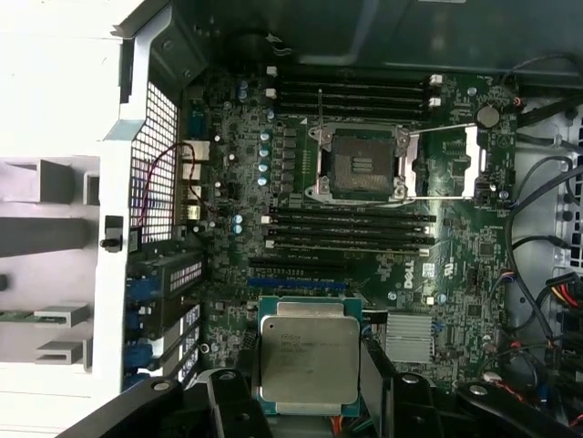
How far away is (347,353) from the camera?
155 millimetres

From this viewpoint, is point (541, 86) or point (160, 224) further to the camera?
point (541, 86)

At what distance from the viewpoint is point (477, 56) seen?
30.9cm

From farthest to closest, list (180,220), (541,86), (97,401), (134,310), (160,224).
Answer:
(541,86), (180,220), (160,224), (134,310), (97,401)

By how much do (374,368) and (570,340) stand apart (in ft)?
0.87

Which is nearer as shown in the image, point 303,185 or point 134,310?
point 134,310

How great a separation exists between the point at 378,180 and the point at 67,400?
0.38 meters

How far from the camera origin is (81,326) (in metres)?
0.36

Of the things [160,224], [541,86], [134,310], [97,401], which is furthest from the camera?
[541,86]

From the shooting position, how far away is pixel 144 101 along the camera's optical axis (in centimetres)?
20.7

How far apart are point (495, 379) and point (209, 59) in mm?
385

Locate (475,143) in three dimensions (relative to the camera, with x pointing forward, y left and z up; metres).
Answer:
(0.288, -0.149, 0.066)

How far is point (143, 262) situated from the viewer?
9.38 inches

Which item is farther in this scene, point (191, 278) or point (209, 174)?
point (209, 174)

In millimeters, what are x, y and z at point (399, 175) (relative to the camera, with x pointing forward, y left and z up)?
(335, -102, 47)

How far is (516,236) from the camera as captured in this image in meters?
0.35

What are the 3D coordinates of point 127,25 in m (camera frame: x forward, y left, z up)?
(0.197, 0.090, 0.111)

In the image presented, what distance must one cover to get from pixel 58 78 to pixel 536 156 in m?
0.48

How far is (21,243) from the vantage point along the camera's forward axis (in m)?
0.27

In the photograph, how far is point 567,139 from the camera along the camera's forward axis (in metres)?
0.36

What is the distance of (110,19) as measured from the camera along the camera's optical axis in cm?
19.4

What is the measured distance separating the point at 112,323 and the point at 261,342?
92 millimetres

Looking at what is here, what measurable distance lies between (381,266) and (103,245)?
24.2cm
